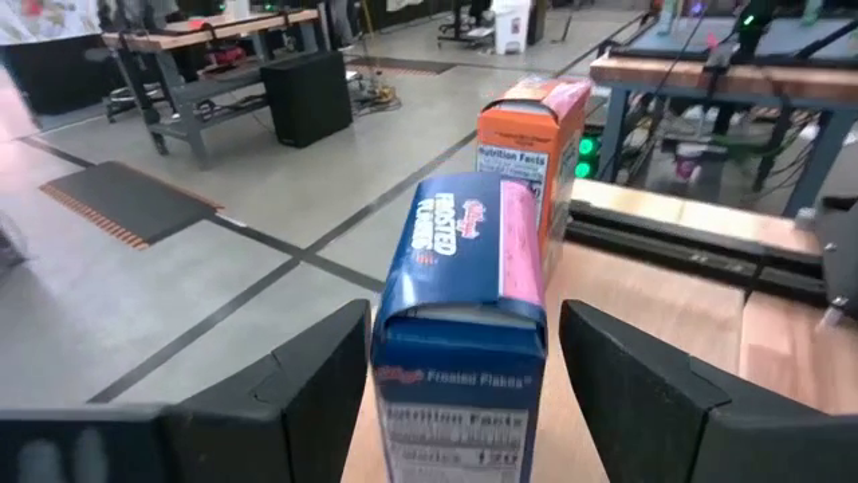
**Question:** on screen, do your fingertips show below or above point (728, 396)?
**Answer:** Above

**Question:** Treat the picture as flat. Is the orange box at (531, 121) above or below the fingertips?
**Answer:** Above

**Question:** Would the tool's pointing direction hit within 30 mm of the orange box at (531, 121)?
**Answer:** No

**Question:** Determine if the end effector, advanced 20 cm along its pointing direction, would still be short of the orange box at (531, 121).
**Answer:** No

